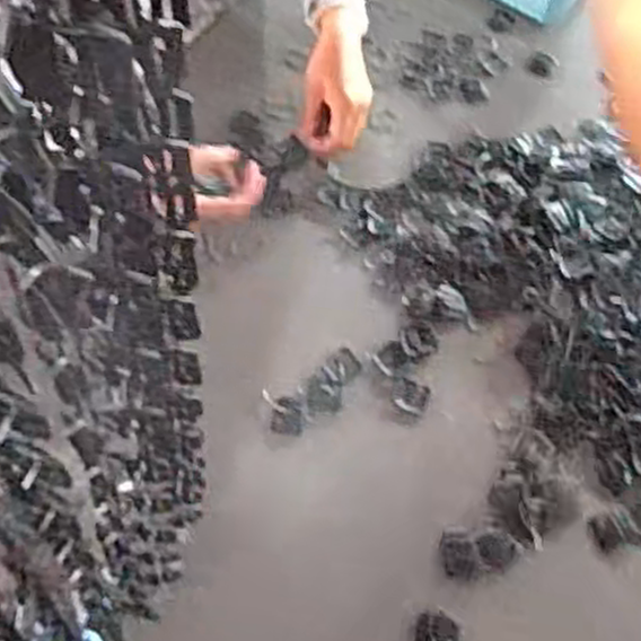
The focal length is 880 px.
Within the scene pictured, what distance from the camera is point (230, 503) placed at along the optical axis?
2.595 feet

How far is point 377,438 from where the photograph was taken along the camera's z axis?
82.7cm

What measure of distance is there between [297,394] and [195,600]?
7.52 inches

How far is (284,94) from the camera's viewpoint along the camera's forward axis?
992 mm

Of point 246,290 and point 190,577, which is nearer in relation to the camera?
point 190,577

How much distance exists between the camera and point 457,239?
921mm

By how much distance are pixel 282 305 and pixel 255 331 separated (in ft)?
0.122

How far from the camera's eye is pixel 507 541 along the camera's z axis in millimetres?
791

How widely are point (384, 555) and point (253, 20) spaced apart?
634 millimetres

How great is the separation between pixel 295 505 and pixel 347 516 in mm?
46

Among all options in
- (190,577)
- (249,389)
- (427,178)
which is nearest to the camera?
(190,577)

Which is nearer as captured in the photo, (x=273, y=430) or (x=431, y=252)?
(x=273, y=430)

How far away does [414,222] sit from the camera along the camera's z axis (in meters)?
0.921

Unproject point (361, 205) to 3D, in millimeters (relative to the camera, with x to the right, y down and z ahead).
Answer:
(44, -122, 925)

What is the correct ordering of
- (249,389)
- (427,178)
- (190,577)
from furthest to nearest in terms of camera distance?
1. (427,178)
2. (249,389)
3. (190,577)

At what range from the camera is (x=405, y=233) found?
0.914 meters

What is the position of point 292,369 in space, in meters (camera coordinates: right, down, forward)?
(-0.025, 0.043, 0.850)

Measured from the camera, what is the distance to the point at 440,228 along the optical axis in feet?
3.028

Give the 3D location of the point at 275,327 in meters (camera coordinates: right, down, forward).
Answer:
(-0.042, 0.004, 0.867)

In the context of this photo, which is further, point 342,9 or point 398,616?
point 342,9

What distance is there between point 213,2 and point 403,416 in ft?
1.754

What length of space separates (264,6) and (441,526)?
642mm

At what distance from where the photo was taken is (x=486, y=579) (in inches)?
30.73
